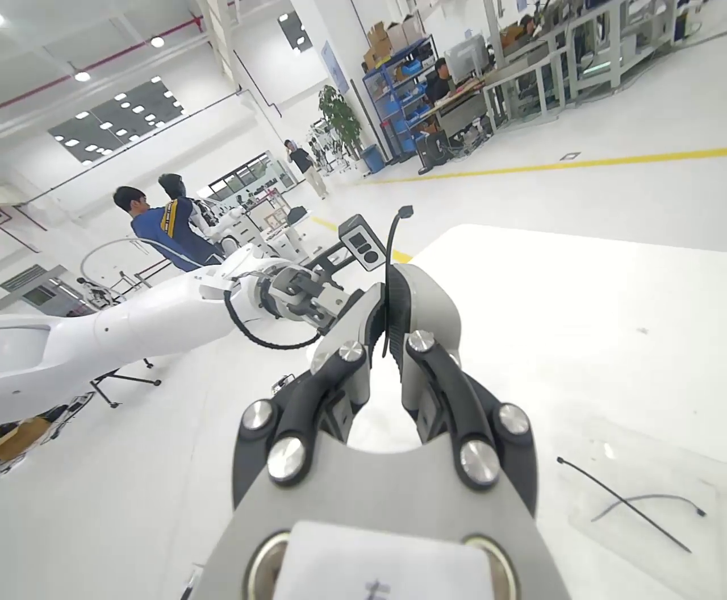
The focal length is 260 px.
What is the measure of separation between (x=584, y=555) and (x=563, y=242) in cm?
48.2

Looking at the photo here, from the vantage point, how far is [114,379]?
3.212m

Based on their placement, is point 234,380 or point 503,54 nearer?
point 234,380

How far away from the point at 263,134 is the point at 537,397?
274.87 inches

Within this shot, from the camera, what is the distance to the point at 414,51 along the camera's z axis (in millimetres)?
3944

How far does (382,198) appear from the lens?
398.4 cm

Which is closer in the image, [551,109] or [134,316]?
[134,316]

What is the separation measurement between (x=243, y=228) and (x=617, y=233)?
3.515m

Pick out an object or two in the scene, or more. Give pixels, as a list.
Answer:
- black zip tie [391,241]

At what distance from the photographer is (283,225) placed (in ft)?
9.084

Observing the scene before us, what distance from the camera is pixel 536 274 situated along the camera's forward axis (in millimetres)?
495

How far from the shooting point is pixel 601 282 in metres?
0.417

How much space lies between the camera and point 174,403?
85.99 inches

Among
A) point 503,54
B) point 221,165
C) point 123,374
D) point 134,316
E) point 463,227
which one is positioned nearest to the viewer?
point 134,316

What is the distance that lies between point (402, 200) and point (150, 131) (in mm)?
5452

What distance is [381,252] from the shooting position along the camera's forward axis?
31.5cm

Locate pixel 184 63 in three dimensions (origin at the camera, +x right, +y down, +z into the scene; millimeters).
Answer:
(-3918, -4213, 4922)

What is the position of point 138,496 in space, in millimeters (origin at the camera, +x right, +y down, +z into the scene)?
(-1494, 1309, 1525)
